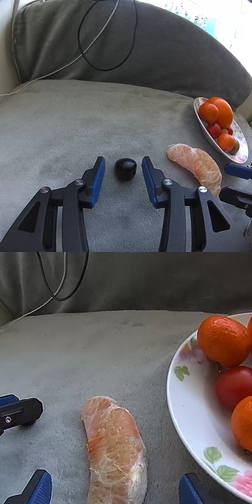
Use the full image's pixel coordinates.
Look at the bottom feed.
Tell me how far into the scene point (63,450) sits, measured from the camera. 17.3 cm
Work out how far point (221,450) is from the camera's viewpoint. 12.1 cm
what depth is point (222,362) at 15.6 cm
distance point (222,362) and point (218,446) 6.1 cm
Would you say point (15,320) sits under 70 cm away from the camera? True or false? true
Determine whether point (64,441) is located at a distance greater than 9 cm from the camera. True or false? true
